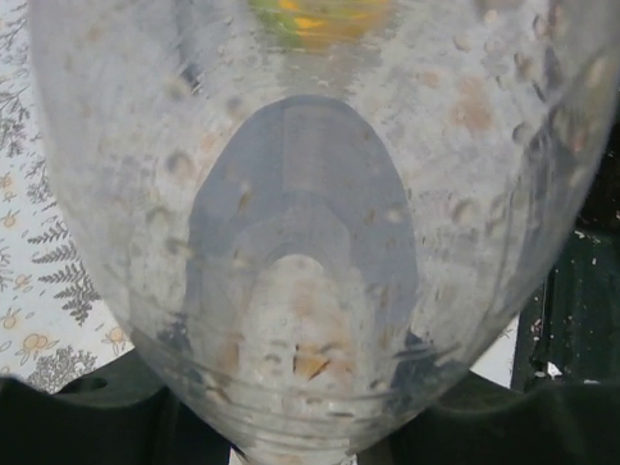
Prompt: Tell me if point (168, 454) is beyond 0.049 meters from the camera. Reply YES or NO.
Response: YES

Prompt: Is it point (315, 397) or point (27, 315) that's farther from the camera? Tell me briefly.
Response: The more distant is point (27, 315).

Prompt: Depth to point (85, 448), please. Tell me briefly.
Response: 0.05 meters, roughly.

